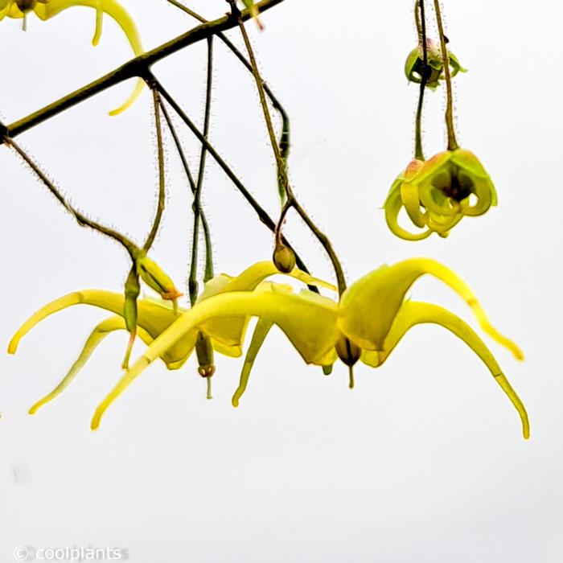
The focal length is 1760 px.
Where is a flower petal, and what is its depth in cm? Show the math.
Pixel: (116, 306)
Edges: (35, 312), (196, 333)
Size in the image = sqrt((196 - 35)^2 + (333 - 312)^2) = 162 px
Actual size ≈ 2.3 cm
Depth = focal length * actual size / size in the image = 1760 * 2.3 / 162 = 25.0 cm
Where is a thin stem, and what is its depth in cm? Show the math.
Pixel: (282, 166)
Edges: (227, 0), (340, 294)
Size in the image = sqrt((340 - 227)^2 + (294 - 0)^2) = 315 px
Actual size ≈ 4.1 cm
Depth = focal length * actual size / size in the image = 1760 * 4.1 / 315 = 22.9 cm
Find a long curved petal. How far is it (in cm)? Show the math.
Pixel: (267, 306)
Edges: (98, 405), (334, 306)
Size in the image = sqrt((334 - 98)^2 + (405 - 306)^2) = 256 px
Actual size ≈ 3.4 cm
Depth = focal length * actual size / size in the image = 1760 * 3.4 / 256 = 23.4 cm
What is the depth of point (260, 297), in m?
0.234
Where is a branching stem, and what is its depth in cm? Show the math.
Pixel: (203, 170)
Edges: (191, 301), (210, 38)
Size in the image = sqrt((210 - 191)^2 + (301 - 38)^2) = 264 px
Actual size ≈ 3.8 cm
Depth = focal length * actual size / size in the image = 1760 * 3.8 / 264 = 25.3 cm
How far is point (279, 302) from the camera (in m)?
0.234
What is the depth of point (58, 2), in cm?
27.6
